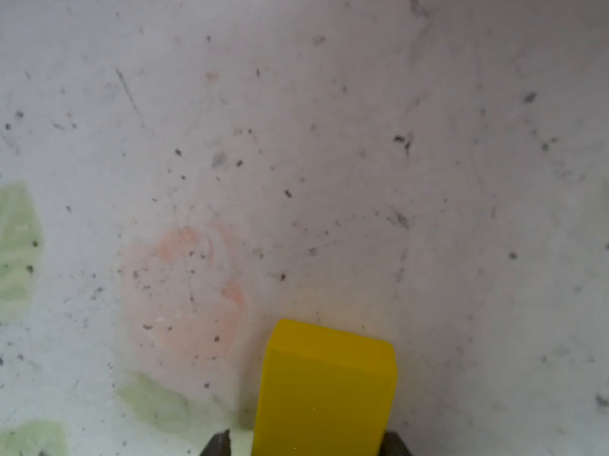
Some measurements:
**How far do I need to slide sideways to line up with the yellow block at x=330, y=374 in m?**
right: 0.007 m

**In camera terms, does the TCP go up or down to point at the yellow block at x=330, y=374?**
up

